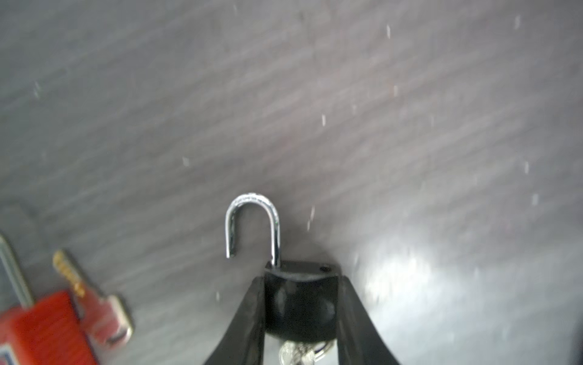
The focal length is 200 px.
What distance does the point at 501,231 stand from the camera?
0.093 meters

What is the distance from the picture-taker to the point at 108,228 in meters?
0.100

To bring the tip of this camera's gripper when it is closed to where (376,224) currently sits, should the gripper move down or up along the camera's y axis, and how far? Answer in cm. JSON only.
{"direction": "up", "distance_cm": 2.9}

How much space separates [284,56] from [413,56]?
56 millimetres

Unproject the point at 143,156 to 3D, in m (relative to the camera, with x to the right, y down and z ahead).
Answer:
(-0.074, -0.008, 0.096)

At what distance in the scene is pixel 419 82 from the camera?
0.089m

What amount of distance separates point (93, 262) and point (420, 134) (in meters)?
0.166

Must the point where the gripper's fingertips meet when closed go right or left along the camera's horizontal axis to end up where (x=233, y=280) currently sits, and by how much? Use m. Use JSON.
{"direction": "left", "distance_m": 0.031}

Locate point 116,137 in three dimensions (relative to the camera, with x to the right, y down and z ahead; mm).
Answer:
(-87, -16, 96)

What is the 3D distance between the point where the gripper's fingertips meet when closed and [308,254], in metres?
0.017

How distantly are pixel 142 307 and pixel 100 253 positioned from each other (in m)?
0.032

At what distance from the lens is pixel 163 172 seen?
0.316ft

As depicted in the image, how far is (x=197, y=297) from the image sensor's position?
0.330 ft

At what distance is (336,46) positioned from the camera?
89 mm

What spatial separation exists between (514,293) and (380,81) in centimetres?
11.1

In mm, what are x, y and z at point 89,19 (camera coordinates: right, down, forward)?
(-96, -66, 92)

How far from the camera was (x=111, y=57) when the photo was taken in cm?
9.3

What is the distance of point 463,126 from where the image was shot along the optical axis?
0.090 m

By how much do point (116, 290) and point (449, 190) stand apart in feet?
0.547

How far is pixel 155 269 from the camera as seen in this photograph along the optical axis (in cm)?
10.0

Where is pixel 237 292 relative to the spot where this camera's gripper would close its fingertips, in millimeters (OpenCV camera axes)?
(-29, 3, 5)
